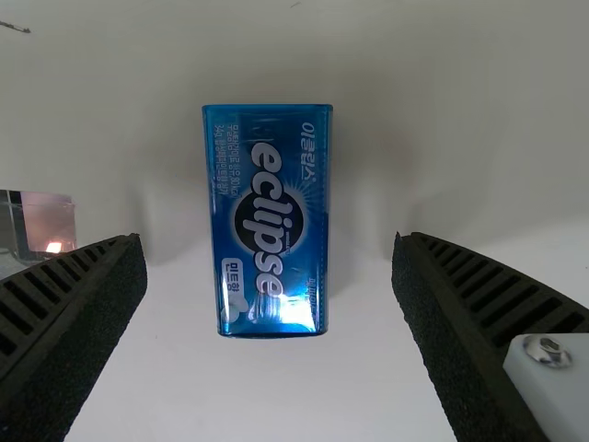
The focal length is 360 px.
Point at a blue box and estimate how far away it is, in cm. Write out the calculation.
Location: (267, 149)
Opposite edges: (267, 105), (269, 337)
Apparent size = sqrt((269 - 267)^2 + (337 - 105)^2) = 232 px
Actual size: about 7.5 cm
Depth = focal length * actual size / apparent size = 360 * 7.5 / 232 = 11.6 cm
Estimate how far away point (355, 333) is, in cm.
15.2
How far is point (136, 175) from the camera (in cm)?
13.2
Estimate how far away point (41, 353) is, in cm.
6.5
